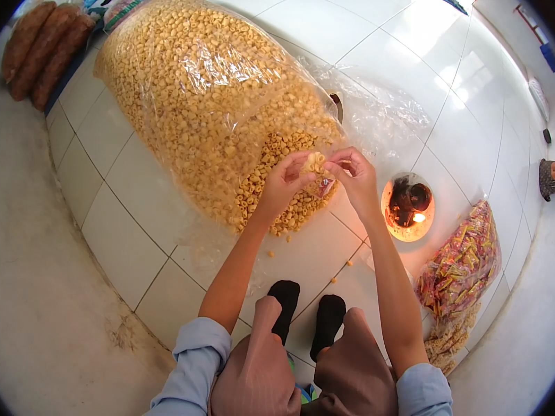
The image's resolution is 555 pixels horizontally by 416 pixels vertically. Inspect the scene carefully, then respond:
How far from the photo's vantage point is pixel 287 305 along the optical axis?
52.1 cm

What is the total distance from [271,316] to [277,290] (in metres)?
0.237

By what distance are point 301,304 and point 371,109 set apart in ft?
1.901

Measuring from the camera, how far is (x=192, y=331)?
0.243 meters

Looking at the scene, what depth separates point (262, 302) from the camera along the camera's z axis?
12.98 inches

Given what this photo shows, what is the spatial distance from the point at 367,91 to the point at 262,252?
1.956ft

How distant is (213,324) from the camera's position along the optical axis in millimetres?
260

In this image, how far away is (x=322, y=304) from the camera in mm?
535

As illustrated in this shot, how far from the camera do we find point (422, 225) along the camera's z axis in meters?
0.525

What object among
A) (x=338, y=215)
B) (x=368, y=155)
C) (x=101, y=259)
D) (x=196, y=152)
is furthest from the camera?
(x=101, y=259)

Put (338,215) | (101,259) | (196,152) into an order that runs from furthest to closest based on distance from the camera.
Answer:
1. (101,259)
2. (338,215)
3. (196,152)

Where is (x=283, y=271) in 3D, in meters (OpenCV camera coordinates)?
(0.018, 0.171, 0.557)

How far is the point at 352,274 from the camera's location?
541 millimetres

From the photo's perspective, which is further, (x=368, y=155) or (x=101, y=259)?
(x=101, y=259)

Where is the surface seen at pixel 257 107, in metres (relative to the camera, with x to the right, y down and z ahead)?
(-0.045, -0.228, 0.444)

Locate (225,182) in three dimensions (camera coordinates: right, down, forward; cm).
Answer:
(-11.9, -5.8, 47.5)

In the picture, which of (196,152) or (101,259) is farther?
(101,259)

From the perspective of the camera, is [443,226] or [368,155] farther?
[443,226]

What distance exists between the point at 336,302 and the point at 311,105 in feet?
1.710

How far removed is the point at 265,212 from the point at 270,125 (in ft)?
0.772

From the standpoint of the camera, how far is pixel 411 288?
255 mm

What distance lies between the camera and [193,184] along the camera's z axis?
464 mm

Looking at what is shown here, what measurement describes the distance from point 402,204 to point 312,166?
13.82 inches
